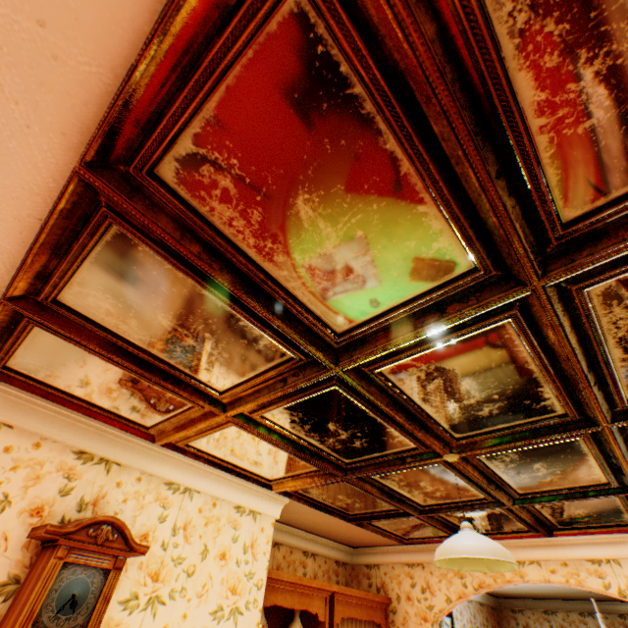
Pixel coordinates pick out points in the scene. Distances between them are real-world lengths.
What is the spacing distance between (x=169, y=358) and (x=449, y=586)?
5277mm

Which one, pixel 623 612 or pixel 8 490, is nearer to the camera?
pixel 8 490

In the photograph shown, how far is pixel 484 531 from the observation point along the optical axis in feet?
13.5

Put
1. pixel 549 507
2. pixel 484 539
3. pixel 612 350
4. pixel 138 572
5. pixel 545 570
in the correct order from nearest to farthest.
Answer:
pixel 612 350, pixel 484 539, pixel 138 572, pixel 549 507, pixel 545 570

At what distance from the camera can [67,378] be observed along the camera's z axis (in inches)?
85.0

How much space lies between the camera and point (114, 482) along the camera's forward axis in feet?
8.50

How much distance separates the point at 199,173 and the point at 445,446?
2.41 meters

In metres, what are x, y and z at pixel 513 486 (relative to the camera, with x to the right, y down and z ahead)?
(1.84, 1.59, 2.90)

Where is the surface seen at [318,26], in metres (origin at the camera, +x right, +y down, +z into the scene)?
(0.01, -0.73, 0.80)

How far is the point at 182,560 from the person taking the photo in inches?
107

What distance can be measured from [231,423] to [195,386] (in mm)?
501

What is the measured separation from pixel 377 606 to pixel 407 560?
773 mm

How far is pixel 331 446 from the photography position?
2.61 metres

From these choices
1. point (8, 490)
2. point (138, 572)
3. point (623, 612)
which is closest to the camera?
point (8, 490)

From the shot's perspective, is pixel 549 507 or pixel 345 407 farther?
pixel 549 507

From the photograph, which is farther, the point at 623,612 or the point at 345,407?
the point at 623,612

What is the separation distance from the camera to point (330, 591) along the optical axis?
4055 millimetres

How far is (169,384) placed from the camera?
1999 mm

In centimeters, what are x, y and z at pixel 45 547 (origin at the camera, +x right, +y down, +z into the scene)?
(-179, 156, 210)

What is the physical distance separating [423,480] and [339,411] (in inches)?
58.4

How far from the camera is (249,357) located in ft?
5.97

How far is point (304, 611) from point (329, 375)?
4.20m

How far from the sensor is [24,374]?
7.07 feet
